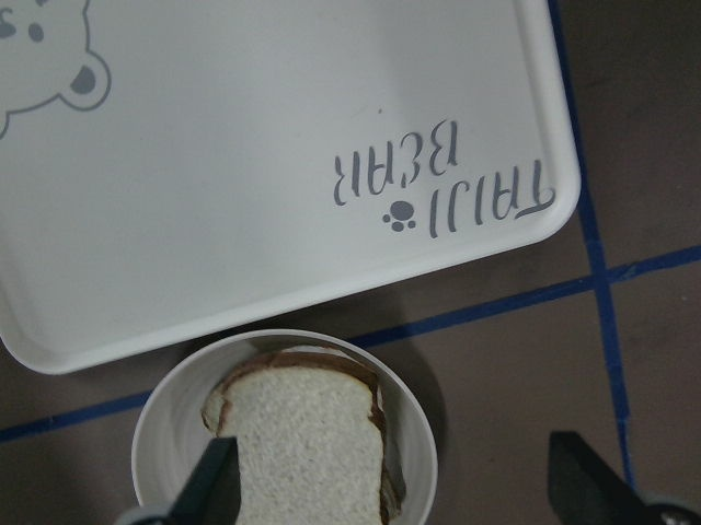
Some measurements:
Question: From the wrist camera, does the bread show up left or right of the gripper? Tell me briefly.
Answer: With respect to the fingers, the bread is located on the left.

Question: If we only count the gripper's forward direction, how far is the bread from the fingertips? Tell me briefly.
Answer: Along the tool axis, the bread sits beyond the tool tip by 5.4in.

